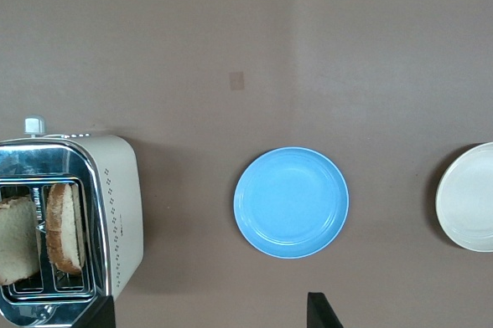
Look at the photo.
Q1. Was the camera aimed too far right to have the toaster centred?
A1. Yes

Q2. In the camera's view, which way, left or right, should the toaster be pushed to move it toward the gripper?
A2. Right

